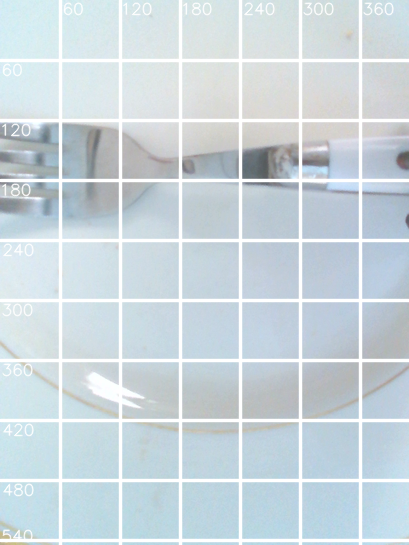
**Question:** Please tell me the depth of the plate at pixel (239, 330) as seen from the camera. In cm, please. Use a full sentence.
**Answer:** The depth at the plate at pixel (239, 330) is 16 cm.

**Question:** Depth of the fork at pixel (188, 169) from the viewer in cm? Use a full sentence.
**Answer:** The depth at the fork at pixel (188, 169) is 15 cm.

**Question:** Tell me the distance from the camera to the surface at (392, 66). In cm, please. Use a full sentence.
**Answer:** The surface at (392, 66) lies at roughly 16 cm from the camera.

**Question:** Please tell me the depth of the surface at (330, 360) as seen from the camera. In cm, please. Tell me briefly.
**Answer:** The surface at (330, 360) is at a depth of 16 cm.

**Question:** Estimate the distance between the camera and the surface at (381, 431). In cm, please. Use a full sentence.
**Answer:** Measured from the camera, the surface at (381, 431) is 17 cm away.

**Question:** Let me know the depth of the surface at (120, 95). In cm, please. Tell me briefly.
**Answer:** The depth at the surface at (120, 95) is 16 cm.

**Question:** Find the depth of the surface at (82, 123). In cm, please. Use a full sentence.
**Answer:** In camera coordinates, the surface at (82, 123) has a depth of 16 cm.

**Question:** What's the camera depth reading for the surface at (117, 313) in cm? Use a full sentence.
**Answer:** In camera coordinates, the surface at (117, 313) has a depth of 16 cm.

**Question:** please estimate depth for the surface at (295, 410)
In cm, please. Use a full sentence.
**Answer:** Seen from the camera, the surface at (295, 410) lies at a depth of 16 cm.

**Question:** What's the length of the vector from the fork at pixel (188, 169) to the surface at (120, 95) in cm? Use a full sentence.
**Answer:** The vector from the fork at pixel (188, 169) to the surface at (120, 95) has a length of 3 cm.

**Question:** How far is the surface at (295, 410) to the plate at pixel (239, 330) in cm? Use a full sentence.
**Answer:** Measured in 3D, the distance from the surface at (295, 410) to the plate at pixel (239, 330) is 3 cm.

